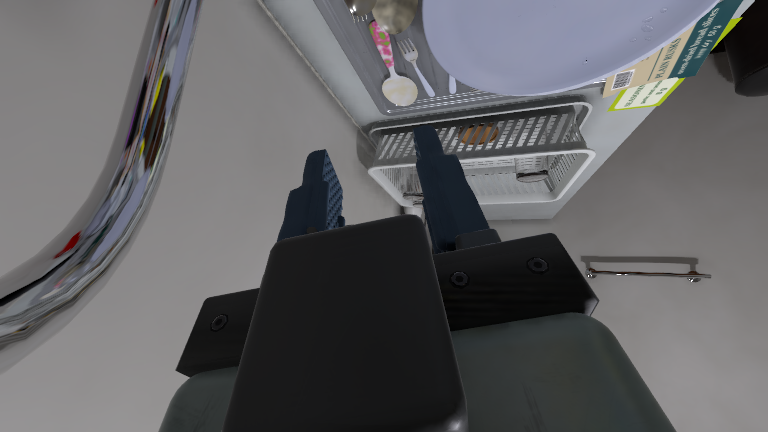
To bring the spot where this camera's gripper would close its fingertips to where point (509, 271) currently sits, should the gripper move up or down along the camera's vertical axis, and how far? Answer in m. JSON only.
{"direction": "down", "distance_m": 0.042}

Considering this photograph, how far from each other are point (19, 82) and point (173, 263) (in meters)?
0.16

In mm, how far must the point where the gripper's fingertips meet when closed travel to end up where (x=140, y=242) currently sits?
231

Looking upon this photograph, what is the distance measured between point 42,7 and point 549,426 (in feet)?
1.13

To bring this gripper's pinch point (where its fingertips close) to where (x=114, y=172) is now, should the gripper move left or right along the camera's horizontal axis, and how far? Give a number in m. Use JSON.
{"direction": "left", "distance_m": 0.109}

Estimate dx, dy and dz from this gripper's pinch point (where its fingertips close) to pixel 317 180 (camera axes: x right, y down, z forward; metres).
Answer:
(-0.025, 0.013, -0.026)

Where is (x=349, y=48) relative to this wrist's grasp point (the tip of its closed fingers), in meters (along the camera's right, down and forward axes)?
(-0.049, -0.234, 0.305)

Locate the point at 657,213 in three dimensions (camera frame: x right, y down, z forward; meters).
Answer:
(1.250, -0.011, 1.344)

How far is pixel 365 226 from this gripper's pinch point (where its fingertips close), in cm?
10.4

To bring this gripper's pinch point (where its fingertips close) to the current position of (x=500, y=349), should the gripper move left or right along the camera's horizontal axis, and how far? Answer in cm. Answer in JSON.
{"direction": "right", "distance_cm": 2.7}

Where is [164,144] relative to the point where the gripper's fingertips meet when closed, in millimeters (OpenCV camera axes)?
(-101, -5, -14)

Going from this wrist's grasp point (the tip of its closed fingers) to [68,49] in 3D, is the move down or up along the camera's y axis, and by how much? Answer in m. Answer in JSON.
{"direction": "up", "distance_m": 0.090}

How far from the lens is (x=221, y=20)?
0.34 meters

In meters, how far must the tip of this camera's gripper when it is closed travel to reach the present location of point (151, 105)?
0.11

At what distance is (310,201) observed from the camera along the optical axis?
0.12 meters

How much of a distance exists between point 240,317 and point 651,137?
193.5 cm

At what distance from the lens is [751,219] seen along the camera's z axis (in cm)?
123.5

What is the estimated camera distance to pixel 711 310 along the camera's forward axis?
1210 mm

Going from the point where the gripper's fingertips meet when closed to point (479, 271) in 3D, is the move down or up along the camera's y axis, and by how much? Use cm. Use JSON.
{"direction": "down", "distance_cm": 4.2}

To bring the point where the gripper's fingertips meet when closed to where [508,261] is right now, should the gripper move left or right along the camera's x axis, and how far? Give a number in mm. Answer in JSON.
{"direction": "right", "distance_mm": 34}
